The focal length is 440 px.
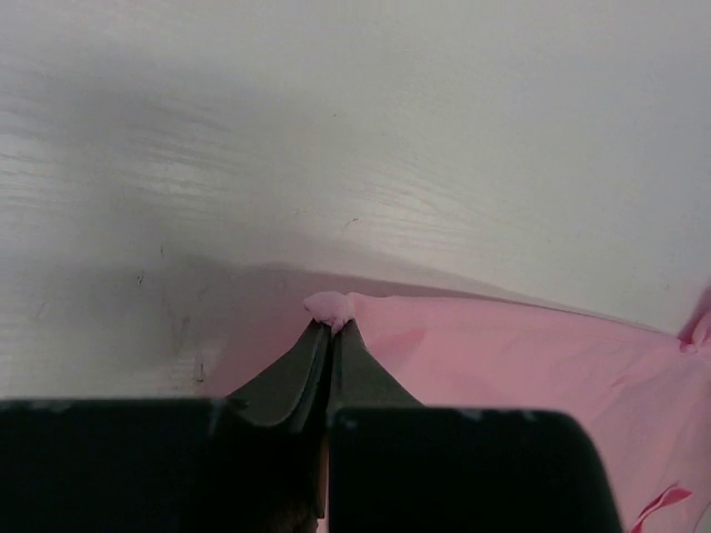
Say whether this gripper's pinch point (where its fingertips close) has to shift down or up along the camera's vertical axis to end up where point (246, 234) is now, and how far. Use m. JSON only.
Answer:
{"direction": "up", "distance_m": 0.030}

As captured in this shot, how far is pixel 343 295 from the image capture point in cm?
17.9

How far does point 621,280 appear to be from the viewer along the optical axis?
11.17 inches

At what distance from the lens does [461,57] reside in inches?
7.20

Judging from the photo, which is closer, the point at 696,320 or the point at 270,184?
the point at 270,184

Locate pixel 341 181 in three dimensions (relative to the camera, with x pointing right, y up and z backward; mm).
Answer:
(-5, 35, -171)

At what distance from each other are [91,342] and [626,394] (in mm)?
346

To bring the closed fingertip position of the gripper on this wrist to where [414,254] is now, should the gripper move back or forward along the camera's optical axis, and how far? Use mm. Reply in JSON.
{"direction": "forward", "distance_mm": 47}

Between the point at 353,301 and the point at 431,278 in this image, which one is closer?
the point at 353,301

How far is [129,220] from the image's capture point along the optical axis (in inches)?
5.43

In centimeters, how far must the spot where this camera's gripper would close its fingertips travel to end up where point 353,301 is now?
3.5

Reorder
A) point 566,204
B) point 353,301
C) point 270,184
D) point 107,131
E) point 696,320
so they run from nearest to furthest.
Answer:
point 107,131 < point 270,184 < point 353,301 < point 566,204 < point 696,320

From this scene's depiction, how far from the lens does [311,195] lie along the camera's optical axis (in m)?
0.17

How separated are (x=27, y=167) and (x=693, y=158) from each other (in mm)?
366

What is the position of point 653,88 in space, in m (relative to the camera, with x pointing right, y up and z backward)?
(0.175, 0.107, -0.251)

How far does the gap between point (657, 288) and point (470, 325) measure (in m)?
0.18

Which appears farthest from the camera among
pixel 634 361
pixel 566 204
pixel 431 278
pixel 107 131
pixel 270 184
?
pixel 634 361

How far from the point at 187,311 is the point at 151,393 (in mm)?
32

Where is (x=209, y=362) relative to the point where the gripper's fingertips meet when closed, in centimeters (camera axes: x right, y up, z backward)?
(-4.8, -1.7, -1.3)

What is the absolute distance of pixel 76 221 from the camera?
131 mm

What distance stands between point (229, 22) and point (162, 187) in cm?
5.7

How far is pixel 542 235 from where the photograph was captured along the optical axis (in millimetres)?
235

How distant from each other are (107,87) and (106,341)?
0.08 meters

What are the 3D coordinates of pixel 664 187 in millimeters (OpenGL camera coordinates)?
(204, 55, -283)

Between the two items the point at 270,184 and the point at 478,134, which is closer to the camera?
the point at 270,184

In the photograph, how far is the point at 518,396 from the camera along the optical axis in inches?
10.19

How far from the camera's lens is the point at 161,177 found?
0.458ft
